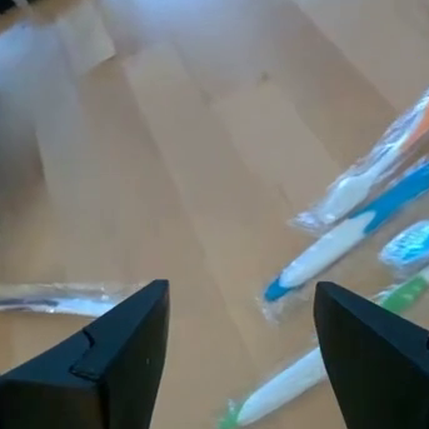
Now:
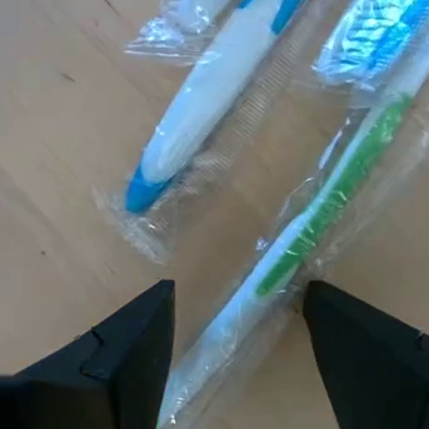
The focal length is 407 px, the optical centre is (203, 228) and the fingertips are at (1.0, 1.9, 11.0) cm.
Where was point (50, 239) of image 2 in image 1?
[221, 304]
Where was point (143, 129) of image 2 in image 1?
[285, 260]
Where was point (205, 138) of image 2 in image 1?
[317, 273]
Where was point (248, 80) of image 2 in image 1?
[346, 252]
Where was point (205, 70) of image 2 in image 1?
[325, 241]
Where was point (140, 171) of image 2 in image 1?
[278, 280]
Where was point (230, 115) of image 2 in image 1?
[332, 265]
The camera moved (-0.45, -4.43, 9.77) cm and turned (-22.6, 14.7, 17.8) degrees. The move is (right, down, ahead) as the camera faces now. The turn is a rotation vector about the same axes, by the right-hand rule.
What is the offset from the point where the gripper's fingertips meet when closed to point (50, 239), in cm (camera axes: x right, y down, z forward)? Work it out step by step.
In image 1: (221, 304)
Lens distortion: small
With the camera's turn undone = (221, 304) rotated by (22.6, -14.7, -17.8) degrees = (113, 150)
Parallax in y = 150 − 239 = -89 px
Pixels from centre = 150 − 228 = -78 px
Depth = (focal length × move down − pixels from centre × move ahead) / parallax = (407 × (-4.43) − (-78) × 9.77) / (-89) = (-1803.01 − (-762.06)) / (-89) = -1040.95 / (-89) = 11.7 cm
Right of the camera = (x − centre x) × depth / focal length = (50 − 203) × 11.7 / 407 = -4.4 cm
Down from the camera = (y − centre y) × depth / focal length = (239 − 228) × 11.7 / 407 = 0.3 cm
Offset = (right, down, depth) − fingertips = (-4.4, 0.3, 11.7) − (1.0, 1.9, 11.0) = (-5.4, -1.6, 0.7) cm
Between the fingers? no
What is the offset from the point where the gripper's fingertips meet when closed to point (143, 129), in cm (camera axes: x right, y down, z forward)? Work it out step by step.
In image 1: (285, 260)
Lens distortion: small
With the camera's turn undone = (285, 260) rotated by (22.6, -14.7, -17.8) degrees = (162, 86)
Parallax in y = 86 − 129 = -43 px
Pixels from centre = 86 − 228 = -142 px
Depth = (focal length × move down − pixels from centre × move ahead) / parallax = (407 × (-4.43) − (-142) × 9.77) / (-43) = (-1803.01 − (-1387.34)) / (-43) = -415.67 / (-43) = 9.7 cm
Right of the camera = (x − centre x) × depth / focal length = (143 − 203) × 9.7 / 407 = -1.4 cm
Down from the camera = (y − centre y) × depth / focal length = (129 − 228) × 9.7 / 407 = -2.4 cm
Offset = (right, down, depth) − fingertips = (-1.4, -2.4, 9.7) − (1.0, 1.9, 11.0) = (-2.4, -4.3, -1.3) cm
Between the fingers? no
